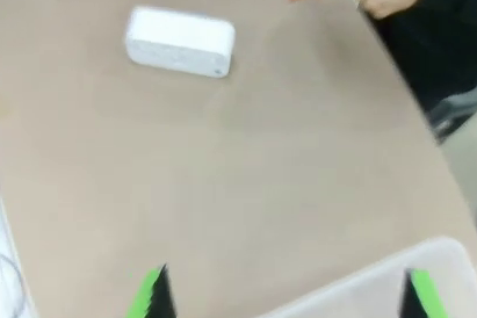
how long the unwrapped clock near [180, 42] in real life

about 0.137 metres

